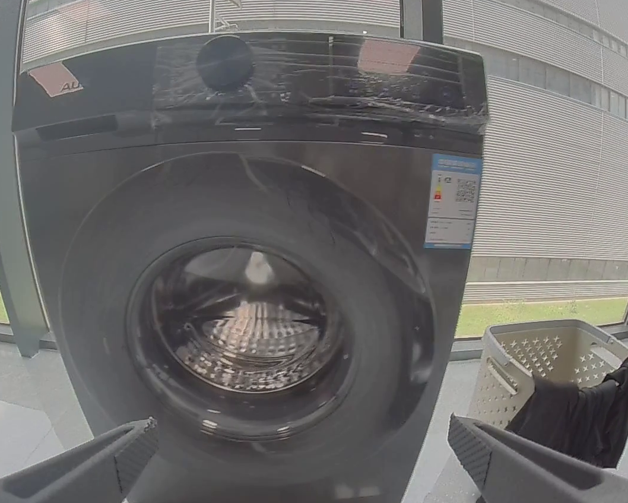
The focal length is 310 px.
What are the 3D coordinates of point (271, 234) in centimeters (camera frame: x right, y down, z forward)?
(-4.3, -1.8, 31.2)

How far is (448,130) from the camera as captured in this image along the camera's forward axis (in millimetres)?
316

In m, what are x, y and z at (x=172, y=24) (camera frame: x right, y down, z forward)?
(-0.443, -0.740, 0.805)

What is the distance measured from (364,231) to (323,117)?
0.123 m

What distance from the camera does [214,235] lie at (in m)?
0.315

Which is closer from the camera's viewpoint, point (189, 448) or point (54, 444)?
point (189, 448)

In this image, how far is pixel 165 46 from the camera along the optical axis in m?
0.277

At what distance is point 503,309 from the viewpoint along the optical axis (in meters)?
1.169

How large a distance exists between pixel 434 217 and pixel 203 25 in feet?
3.148

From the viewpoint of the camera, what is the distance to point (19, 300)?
34.89 inches

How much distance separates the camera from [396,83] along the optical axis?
298 mm

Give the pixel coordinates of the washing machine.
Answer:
(248, 275)

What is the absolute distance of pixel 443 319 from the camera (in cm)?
38.4

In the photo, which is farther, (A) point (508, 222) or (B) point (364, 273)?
(A) point (508, 222)

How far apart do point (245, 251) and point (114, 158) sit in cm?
18.9

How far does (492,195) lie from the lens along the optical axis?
1029 mm

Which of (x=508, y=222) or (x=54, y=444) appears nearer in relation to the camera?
(x=54, y=444)

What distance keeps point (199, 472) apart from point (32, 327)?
3.614ft
